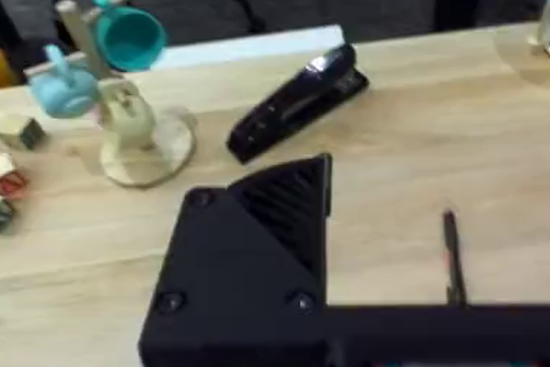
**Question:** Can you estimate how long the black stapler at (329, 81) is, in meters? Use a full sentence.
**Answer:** In the real world, the longest dimension of the black stapler at (329, 81) is about 0.172 meters.

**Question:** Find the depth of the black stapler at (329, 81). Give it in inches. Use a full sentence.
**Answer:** The range from the camera to the black stapler at (329, 81) is 23.5 inches.

